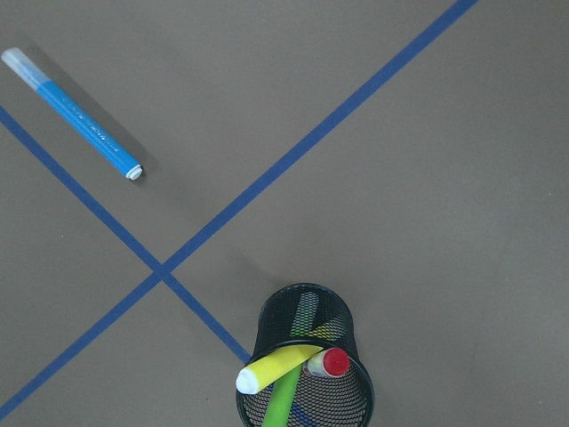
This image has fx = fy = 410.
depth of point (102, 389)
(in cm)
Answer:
38.7
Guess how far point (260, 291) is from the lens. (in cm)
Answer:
35.6
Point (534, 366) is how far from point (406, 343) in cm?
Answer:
11.2
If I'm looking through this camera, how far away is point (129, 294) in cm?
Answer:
36.3
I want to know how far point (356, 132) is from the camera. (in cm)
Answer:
32.1
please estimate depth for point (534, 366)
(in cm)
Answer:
35.6
